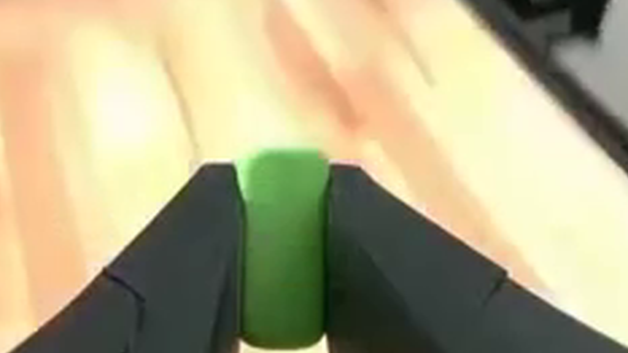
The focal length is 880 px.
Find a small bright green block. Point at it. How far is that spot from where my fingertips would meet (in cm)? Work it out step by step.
Where the fingertips would meet: at (277, 201), depth: about 11.0 cm
Small bright green block: at (281, 173), depth: about 9.6 cm
Forward = object depth - fingertip depth = 9.6 - 11.0 = -1.4 cm
Right of the fingertips: about -0.1 cm
Down from the fingertips: about -0.5 cm
Straight-line distance = sqrt(forward^2 + right^2 + down^2) = sqrt((-1.4)^2 + (-0.1)^2 + (-0.5)^2) = 1.5 cm
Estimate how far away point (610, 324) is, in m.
0.340
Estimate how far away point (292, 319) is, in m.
0.093
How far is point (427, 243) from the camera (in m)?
0.082
